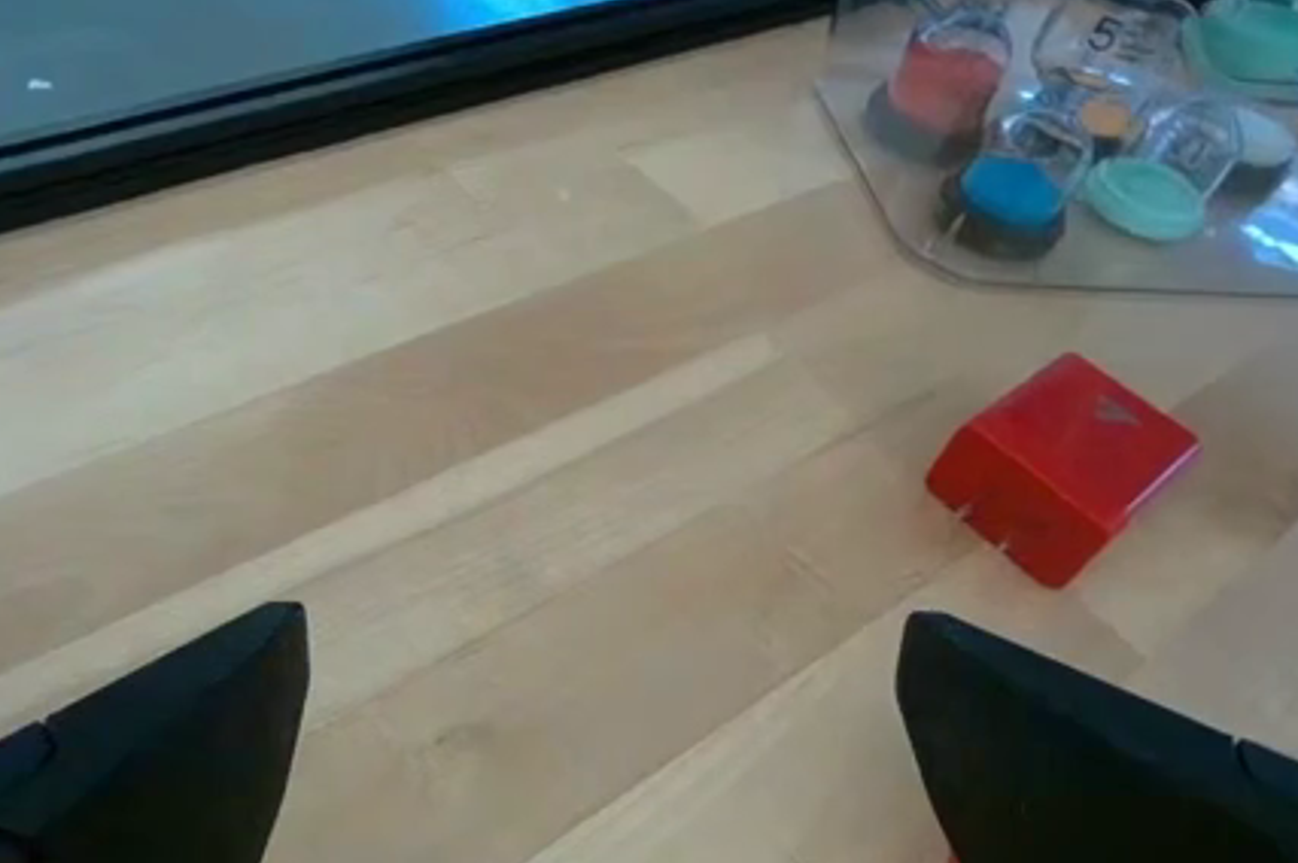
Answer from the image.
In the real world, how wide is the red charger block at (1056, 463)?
43 millimetres

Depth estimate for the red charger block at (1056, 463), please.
256 millimetres

